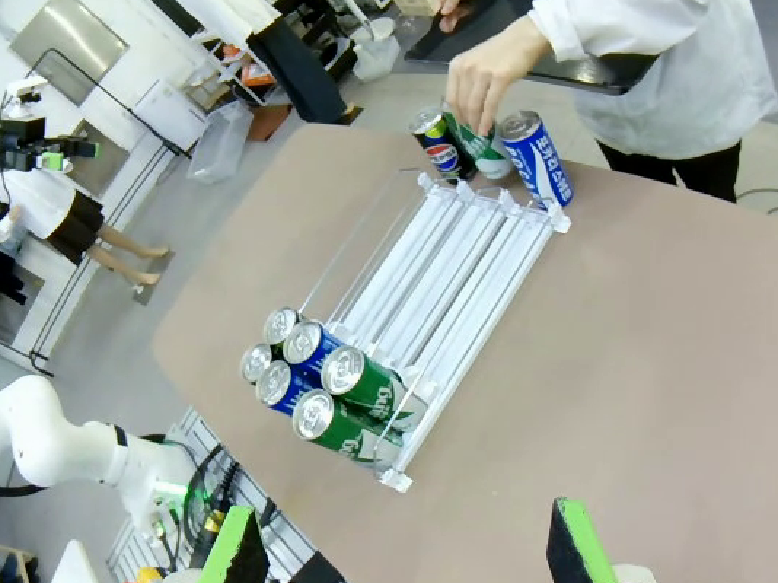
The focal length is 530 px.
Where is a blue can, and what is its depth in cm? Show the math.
Location: (308, 344)
Edge pixels: (296, 366), (324, 327)
Size in pixels = √((324 − 296)² + (366 − 327)²) = 48 px
Real size ≈ 5.1 cm
Distance from the camera = focal length × real size ÷ size in pixels = 530 × 5.1 ÷ 48 = 56.3 cm
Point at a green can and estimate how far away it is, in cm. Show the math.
Location: (324, 421)
Edge pixels: (336, 451), (355, 413)
Size in pixels = √((355 − 336)² + (451 − 413)²) = 42 px
Real size ≈ 4.3 cm
Distance from the camera = focal length × real size ÷ size in pixels = 530 × 4.3 ÷ 42 = 54.3 cm
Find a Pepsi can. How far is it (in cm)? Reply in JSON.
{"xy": [431, 130], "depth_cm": 65.7}
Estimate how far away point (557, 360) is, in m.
0.558
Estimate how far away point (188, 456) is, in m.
0.996
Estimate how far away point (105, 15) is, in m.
3.106
